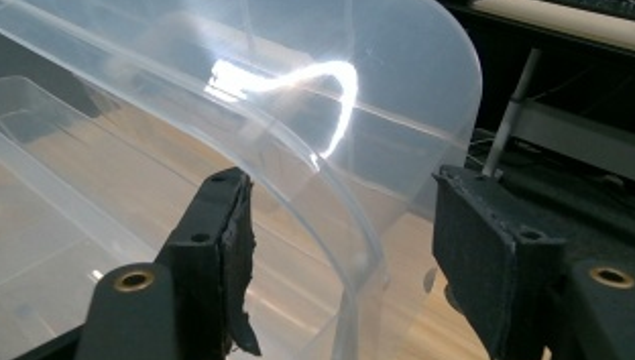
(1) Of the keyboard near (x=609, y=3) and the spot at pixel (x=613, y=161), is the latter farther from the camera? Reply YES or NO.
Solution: YES
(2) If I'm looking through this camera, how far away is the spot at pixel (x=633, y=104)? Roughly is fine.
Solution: about 1.6 m
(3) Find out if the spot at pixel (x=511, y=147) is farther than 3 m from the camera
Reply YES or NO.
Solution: NO
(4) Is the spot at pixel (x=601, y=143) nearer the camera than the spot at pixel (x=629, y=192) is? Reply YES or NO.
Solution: YES
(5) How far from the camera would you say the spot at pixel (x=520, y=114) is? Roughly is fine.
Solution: about 1.6 m
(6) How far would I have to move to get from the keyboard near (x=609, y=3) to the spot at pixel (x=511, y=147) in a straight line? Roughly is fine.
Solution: about 0.9 m
